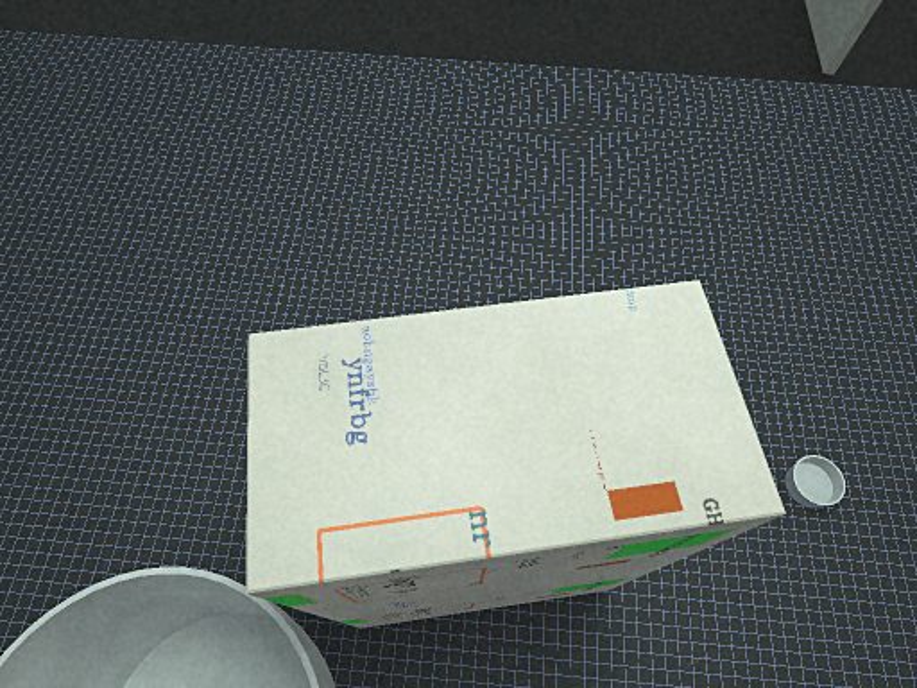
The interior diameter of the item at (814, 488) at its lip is 1.3 in.
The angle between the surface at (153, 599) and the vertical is 6°.
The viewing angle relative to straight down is 27°.
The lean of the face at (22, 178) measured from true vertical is 90°.
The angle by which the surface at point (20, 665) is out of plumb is 3°.
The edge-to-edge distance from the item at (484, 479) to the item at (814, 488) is 5.7 in.
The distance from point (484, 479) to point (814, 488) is 14.1 in.
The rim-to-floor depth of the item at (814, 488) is 0.5 in.
